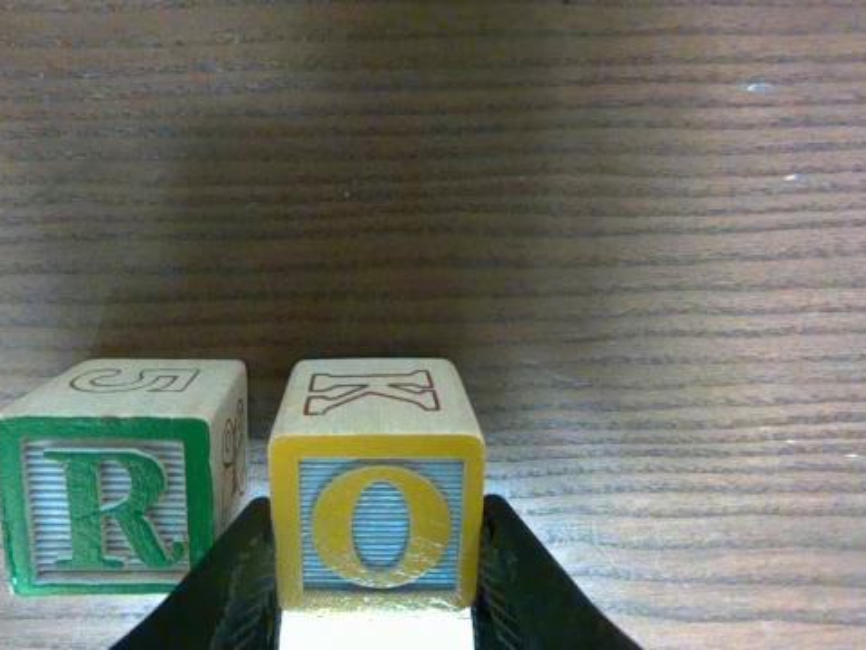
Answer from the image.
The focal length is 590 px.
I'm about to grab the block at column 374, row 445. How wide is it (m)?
0.028 m.
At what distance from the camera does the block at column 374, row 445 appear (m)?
0.078 m.
